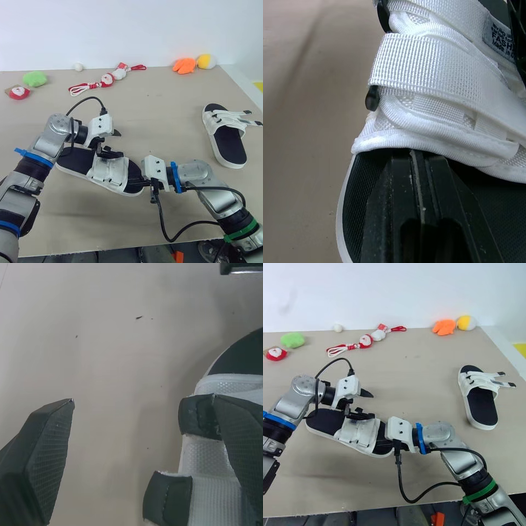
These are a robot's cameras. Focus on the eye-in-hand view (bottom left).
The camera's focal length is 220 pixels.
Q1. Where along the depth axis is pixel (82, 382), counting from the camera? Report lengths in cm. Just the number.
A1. 16

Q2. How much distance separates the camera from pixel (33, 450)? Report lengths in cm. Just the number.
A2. 6

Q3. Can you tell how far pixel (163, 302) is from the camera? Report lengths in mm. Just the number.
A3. 185

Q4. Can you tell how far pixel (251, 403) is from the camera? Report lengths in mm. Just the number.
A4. 81

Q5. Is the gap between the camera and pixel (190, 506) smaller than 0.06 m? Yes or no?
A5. No

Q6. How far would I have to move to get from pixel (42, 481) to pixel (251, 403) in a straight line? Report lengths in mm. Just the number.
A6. 77

